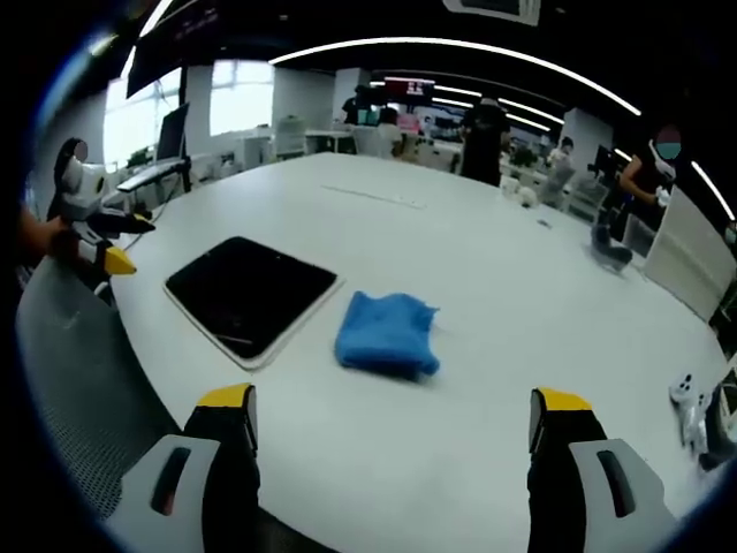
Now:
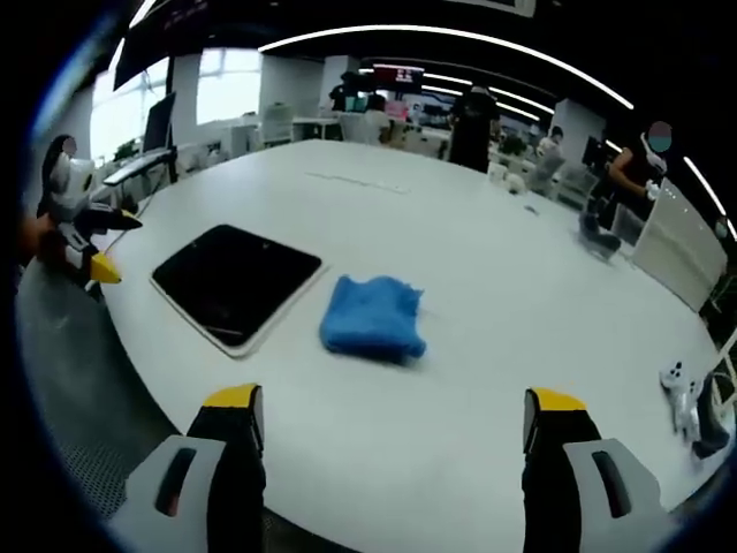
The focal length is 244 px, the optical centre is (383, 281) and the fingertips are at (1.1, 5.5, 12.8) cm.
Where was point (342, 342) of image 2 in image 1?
[357, 358]
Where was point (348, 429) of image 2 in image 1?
[359, 442]
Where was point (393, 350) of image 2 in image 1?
[406, 367]
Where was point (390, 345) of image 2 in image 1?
[404, 361]
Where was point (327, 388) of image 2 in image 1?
[340, 403]
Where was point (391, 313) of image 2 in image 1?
[405, 330]
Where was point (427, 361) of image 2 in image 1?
[440, 378]
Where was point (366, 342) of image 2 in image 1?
[380, 358]
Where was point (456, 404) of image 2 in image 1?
[467, 420]
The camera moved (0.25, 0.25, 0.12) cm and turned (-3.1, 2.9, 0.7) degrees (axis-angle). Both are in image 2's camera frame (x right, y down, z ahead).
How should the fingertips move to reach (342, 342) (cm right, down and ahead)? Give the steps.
Match in image 1: (357, 358)
Lens distortion: small
With the camera's turn undone = (357, 358) rotated by (3.1, -2.9, -0.7) degrees = (346, 345)
Shift in x = 346 − 342 = 4 px, too small to triangulate
Estimated depth ≈ 19.7 cm
Right of the camera ≈ -3.4 cm
Down from the camera ≈ 5.1 cm
From the fingertips = (right, down, depth) − fingertips = (-3.4, 5.1, 19.7) − (1.1, 5.5, 12.8) = (-4.5, -0.4, 6.9) cm
Between the fingers? no
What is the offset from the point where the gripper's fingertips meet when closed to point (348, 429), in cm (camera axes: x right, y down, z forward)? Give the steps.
Match in image 1: (359, 442)
Lens distortion: too large to triangulate
Estimated depth ≈ 15.4 cm
Right of the camera ≈ -2.6 cm
Down from the camera ≈ 10.9 cm
From the fingertips = (right, down, depth) − fingertips = (-2.6, 10.9, 15.4) − (1.1, 5.5, 12.8) = (-3.7, 5.4, 2.6) cm
Between the fingers? no
